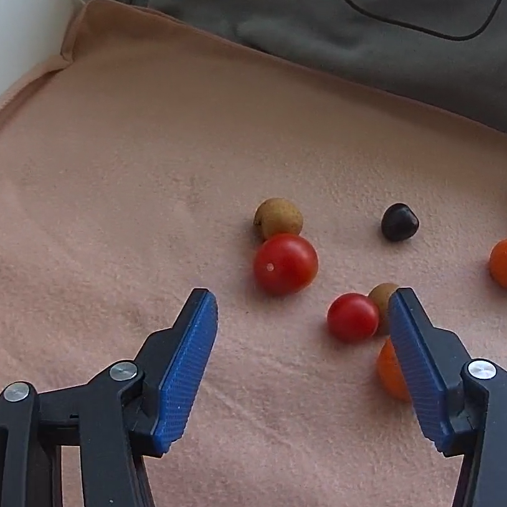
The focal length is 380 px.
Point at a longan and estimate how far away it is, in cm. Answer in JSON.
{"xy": [278, 218], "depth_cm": 20.3}
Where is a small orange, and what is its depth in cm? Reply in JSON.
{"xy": [390, 374], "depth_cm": 15.8}
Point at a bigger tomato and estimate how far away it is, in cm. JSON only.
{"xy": [286, 265], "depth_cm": 18.3}
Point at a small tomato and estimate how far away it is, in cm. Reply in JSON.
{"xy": [353, 316], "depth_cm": 17.4}
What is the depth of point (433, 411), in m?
0.07
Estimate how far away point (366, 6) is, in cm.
31.3
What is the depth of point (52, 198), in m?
0.18
